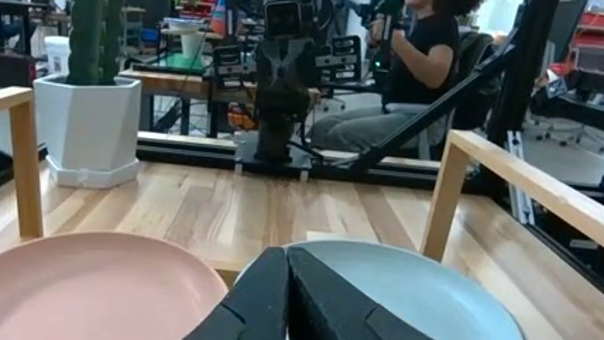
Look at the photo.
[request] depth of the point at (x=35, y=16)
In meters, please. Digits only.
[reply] 4.273
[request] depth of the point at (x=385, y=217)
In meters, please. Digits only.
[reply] 0.648
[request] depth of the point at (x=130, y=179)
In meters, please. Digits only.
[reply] 0.648
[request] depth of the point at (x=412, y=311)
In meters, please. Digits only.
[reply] 0.374
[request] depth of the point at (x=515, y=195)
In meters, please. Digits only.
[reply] 0.732
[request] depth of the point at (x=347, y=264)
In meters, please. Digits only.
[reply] 0.382
